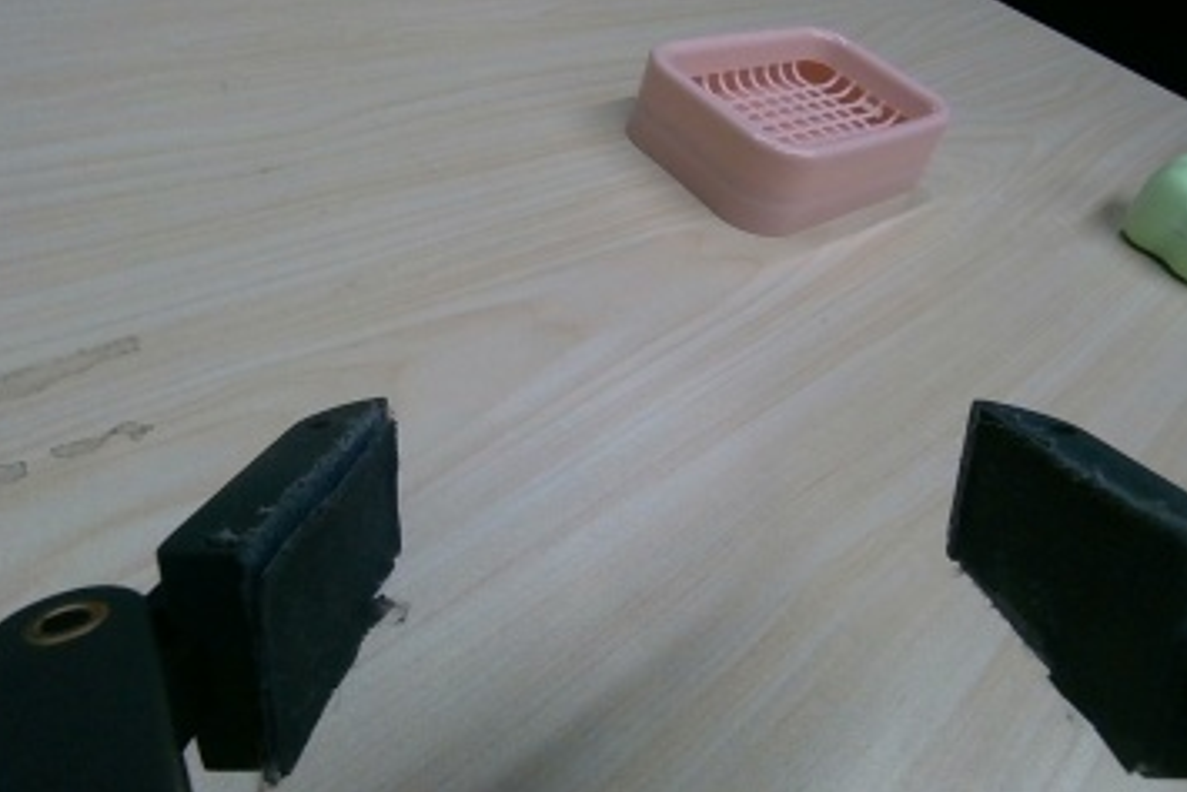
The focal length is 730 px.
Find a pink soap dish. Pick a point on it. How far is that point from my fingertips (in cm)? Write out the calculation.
Where the fingertips would meet: at (674, 442), depth ≈ 11.4 cm
Pink soap dish: at (817, 152), depth ≈ 25.3 cm
Ahead = object depth − fingertip depth = 25.3 − 11.4 = 13.9 cm
Right of the fingertips ≈ 6.2 cm
Down from the fingertips ≈ -9.3 cm
Total distance = √(ahead² + right² + down²) = √(13.9² + 6.2² + (-9.3)²) = 17.8 cm
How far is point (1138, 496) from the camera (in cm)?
7.1
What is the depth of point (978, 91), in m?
0.42
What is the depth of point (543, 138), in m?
0.28
